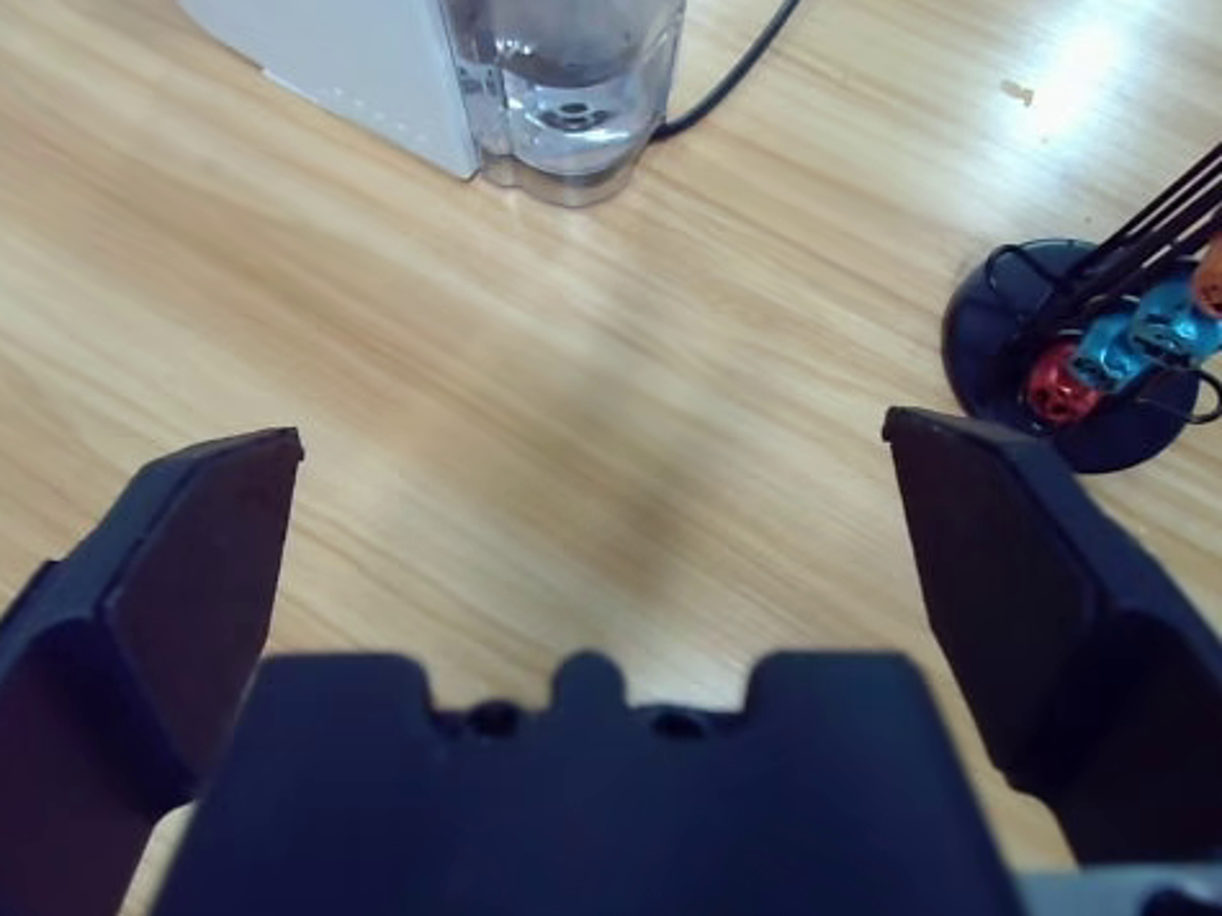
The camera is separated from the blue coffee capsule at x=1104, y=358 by 10.8 inches.
